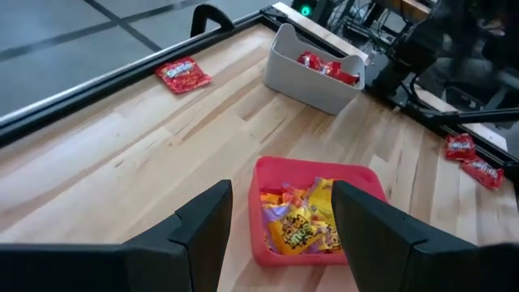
how far till the fingertips are even with the red bin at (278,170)
In inches, please.
Answer:
9.2
camera image wise should i go up or down to be aiming at the shiny red candy packet at (181,73)
Answer:
up
distance left right from fingers to the shiny red candy packet at (181,73) in inches?
Answer:
left: 6.2
